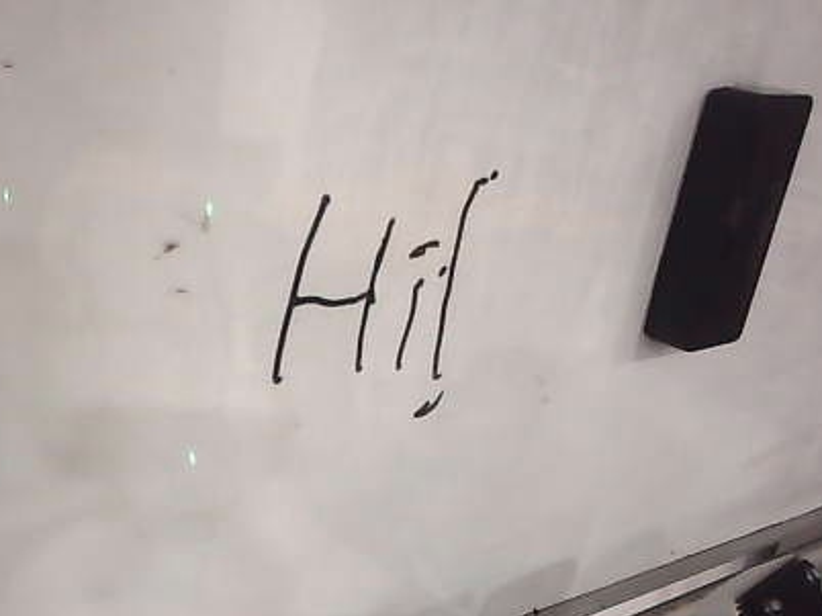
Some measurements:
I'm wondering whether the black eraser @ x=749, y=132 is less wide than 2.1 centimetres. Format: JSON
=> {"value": false}
